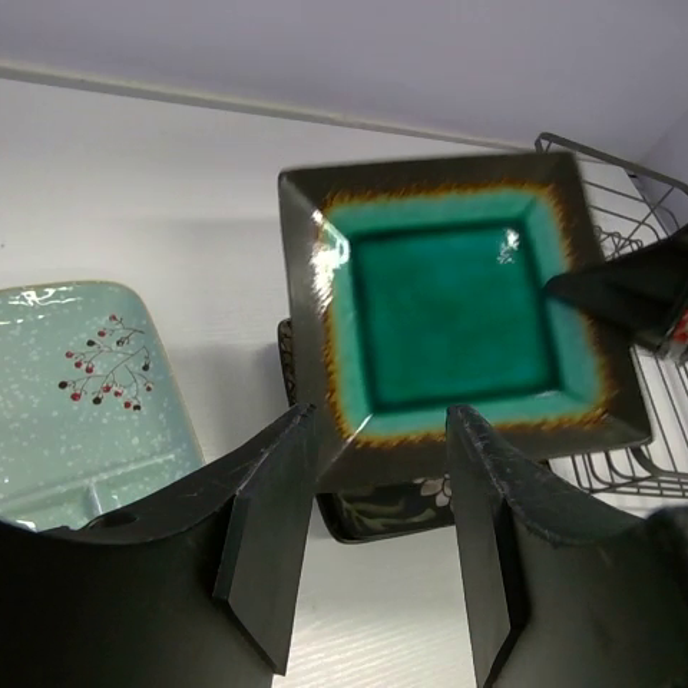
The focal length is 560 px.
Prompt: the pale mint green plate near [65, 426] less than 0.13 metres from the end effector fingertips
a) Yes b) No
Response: b) No

